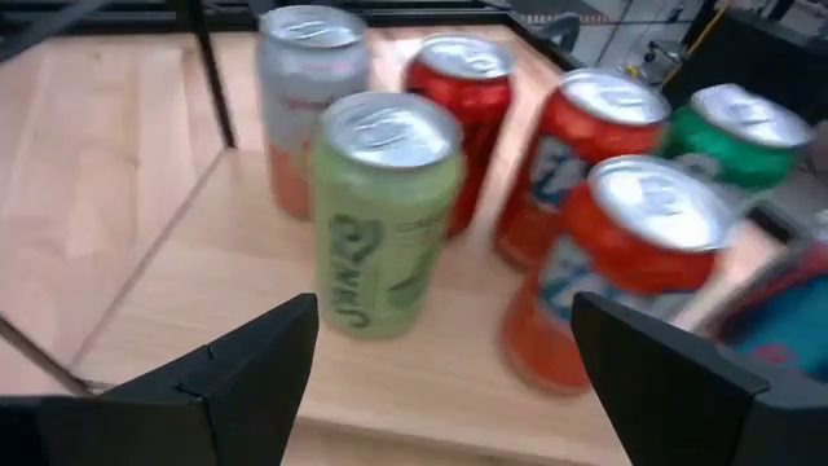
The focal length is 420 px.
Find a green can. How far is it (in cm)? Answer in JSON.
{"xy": [386, 157], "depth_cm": 16.0}
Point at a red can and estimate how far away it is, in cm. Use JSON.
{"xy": [604, 111], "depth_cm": 20.8}
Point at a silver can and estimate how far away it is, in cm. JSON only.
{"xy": [312, 52], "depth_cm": 21.6}
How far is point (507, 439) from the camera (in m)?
0.21
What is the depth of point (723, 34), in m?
1.97
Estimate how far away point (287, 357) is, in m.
0.09
